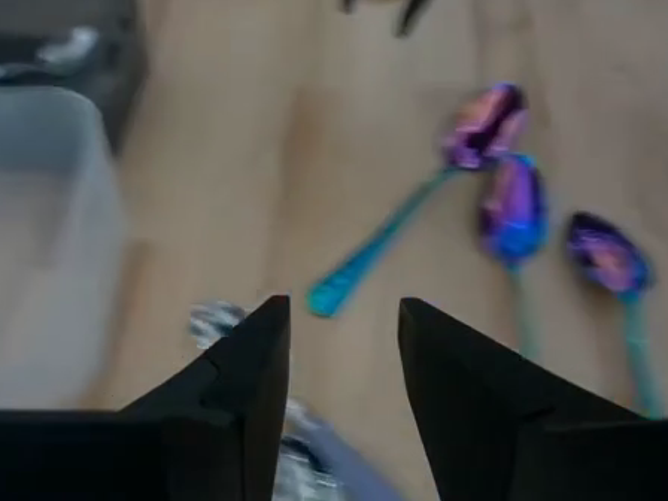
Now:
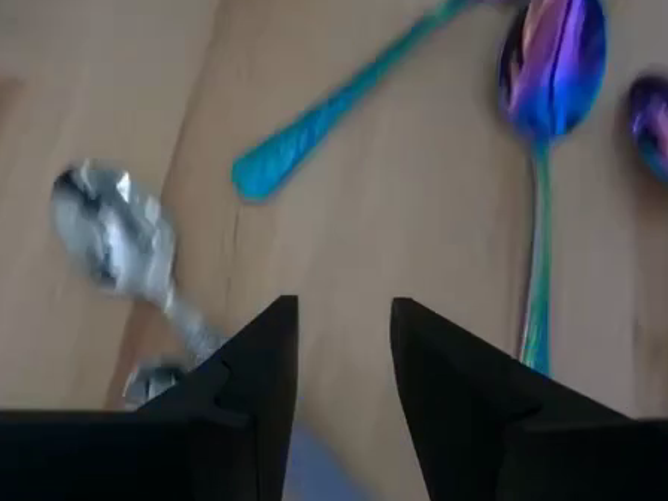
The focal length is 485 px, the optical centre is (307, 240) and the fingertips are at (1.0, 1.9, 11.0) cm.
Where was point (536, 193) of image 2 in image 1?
[515, 299]
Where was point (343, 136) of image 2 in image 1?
[379, 269]
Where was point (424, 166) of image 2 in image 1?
[436, 286]
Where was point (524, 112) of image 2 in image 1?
[498, 246]
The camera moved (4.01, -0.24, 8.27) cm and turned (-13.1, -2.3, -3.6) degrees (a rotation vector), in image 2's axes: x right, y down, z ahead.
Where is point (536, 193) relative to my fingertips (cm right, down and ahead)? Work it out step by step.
Match in image 1: (515, 299)
Lens distortion: small
Corrected for the turn = (515, 299) rotated by (13.1, 2.3, 3.6) degrees = (537, 202)
Disparity in y = 202 − 193 = 9 px, too small to triangulate
Estimated depth ≈ 19.7 cm
Right of the camera = (x − centre x) × depth ÷ focal length = (536 − 307) × 19.7 ÷ 485 = 9.3 cm
Down from the camera = (y − centre y) × depth ÷ focal length = (193 − 240) × 19.7 ÷ 485 = -1.9 cm
From the fingertips = (right, down, depth) − fingertips = (9.3, -1.9, 19.7) − (1.0, 1.9, 11.0) = (8.3, -3.8, 8.7) cm
Between the fingers? no
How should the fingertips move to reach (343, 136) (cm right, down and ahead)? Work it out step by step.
Match in image 1: (379, 269)
Lens distortion: small
Corrected for the turn = (379, 269) rotated by (13.1, 2.3, 3.6) degrees = (402, 162)
Disparity in x = 402 − 343 = 59 px
Pixels from centre = 402 − 307 = 95 px
Depth = (focal length × move right − pixels from centre × move ahead) ÷ disparity = (485 × 4.01 − 95 × 8.27) ÷ 59 = (1944.85 − 785.65) ÷ 59 = 1159.2 ÷ 59 = 19.6 cm
Right of the camera = (x − centre x) × depth ÷ focal length = (343 − 307) × 19.6 ÷ 485 = 1.5 cm
Down from the camera = (y − centre y) × depth ÷ focal length = (136 − 240) × 19.6 ÷ 485 = -4.2 cm
From the fingertips = (right, down, depth) − fingertips = (1.5, -4.2, 19.6) − (1.0, 1.9, 11.0) = (0.5, -6.1, 8.6) cm
Between the fingers? no
